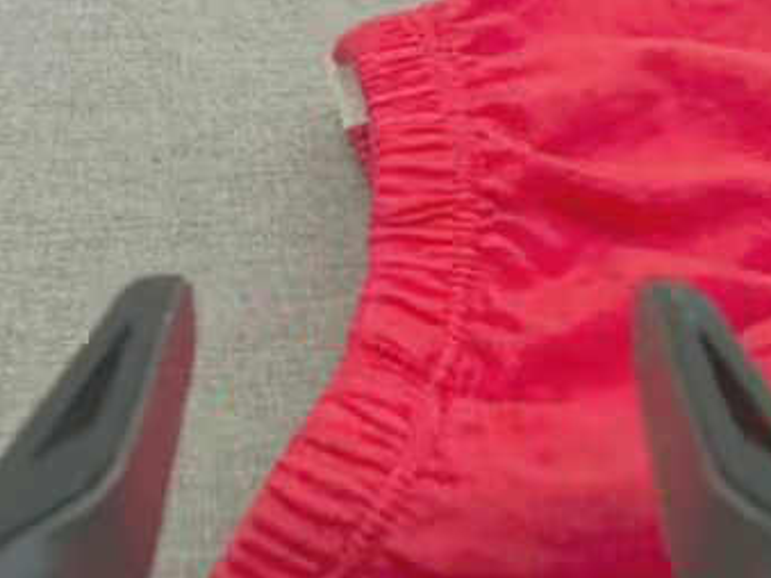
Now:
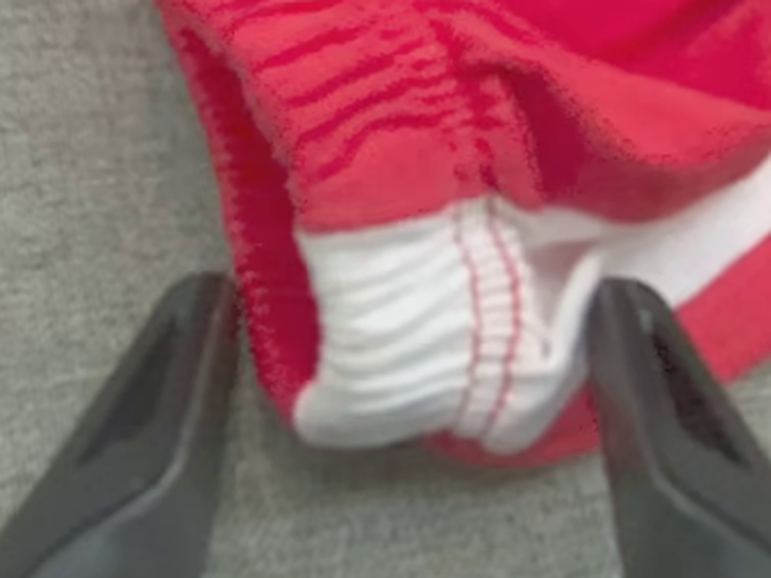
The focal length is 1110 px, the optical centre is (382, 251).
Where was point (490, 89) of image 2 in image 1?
moved
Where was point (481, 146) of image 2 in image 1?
moved
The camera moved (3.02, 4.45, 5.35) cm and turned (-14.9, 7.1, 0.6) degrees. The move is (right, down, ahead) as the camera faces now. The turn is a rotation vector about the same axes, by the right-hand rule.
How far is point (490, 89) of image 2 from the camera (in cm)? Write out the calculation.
In image 1: it moved, so can't triangulate
Depth: about 8.8 cm
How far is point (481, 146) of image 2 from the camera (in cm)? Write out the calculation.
In image 1: it moved, so can't triangulate
Depth: about 8.8 cm
